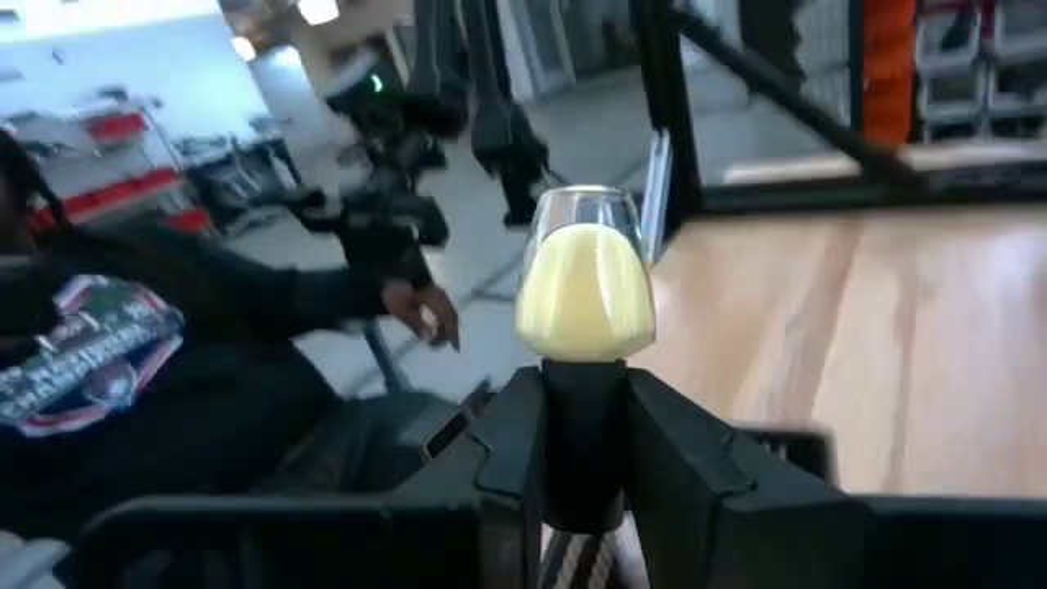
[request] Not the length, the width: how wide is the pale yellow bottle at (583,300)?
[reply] 23 mm
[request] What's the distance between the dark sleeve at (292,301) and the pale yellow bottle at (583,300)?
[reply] 741 mm
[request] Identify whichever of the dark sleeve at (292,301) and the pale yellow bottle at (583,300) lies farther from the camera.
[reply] the dark sleeve
